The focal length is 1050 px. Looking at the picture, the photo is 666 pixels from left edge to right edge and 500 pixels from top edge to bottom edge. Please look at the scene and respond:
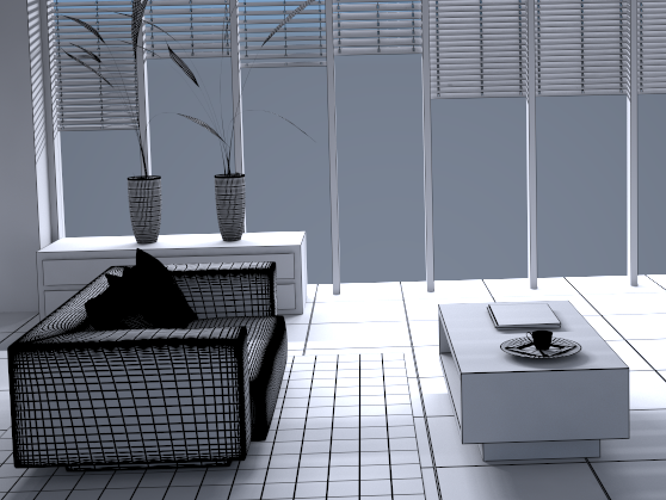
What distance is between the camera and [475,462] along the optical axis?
4.20m

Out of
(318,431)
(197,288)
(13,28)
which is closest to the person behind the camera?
(318,431)

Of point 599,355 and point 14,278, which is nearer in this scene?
point 599,355

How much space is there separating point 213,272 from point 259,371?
110 centimetres

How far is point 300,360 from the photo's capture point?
574 centimetres

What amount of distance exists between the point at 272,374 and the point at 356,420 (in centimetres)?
45

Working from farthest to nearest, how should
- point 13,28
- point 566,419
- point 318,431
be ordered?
point 13,28
point 318,431
point 566,419

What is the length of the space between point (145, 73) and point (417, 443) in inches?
149

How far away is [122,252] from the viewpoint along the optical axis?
6793 millimetres

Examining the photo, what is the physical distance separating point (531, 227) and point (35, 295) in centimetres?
339

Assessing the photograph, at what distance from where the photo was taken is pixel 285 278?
6.77 meters

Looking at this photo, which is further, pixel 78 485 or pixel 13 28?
pixel 13 28

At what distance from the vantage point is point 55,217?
7353 mm

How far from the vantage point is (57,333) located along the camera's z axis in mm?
4237

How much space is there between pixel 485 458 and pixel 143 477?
4.36ft

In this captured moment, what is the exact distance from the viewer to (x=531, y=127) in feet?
23.5

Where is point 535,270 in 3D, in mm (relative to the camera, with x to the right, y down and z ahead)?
(1417, 141, 7328)

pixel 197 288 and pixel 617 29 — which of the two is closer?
pixel 197 288

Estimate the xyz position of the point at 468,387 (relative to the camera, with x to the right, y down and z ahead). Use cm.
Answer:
(52, 52, 406)

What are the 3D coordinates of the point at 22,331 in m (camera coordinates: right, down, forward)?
(-1.90, 0.49, 6.65)

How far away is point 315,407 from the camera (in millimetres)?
4951

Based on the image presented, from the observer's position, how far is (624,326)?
245 inches

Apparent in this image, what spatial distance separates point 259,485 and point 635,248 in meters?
4.10
